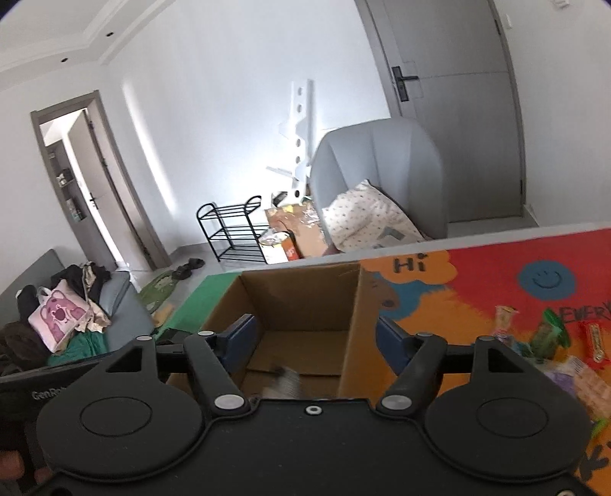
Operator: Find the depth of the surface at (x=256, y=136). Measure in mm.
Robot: 1921 millimetres.
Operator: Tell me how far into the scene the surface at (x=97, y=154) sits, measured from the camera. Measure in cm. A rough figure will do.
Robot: 215 centimetres.
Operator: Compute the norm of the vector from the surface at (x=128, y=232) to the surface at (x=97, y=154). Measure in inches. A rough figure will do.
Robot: 36 inches.
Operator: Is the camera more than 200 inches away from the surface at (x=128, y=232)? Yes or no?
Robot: No.
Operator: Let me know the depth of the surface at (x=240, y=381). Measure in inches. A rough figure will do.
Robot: 12 inches.
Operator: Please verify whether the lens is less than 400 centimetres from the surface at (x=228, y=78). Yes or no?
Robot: Yes.
